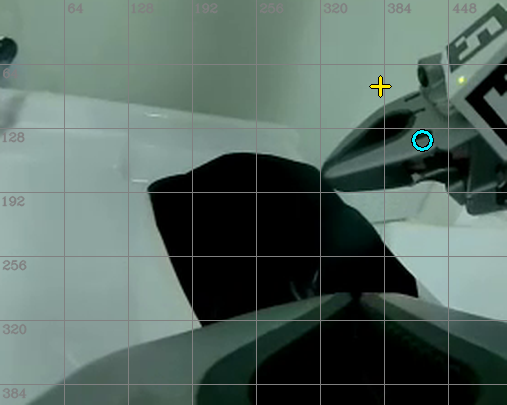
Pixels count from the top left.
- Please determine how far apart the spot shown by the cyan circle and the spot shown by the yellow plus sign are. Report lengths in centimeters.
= 58.9
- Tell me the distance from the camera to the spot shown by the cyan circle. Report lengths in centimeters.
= 16.1
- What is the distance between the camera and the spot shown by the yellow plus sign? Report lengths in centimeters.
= 63.7
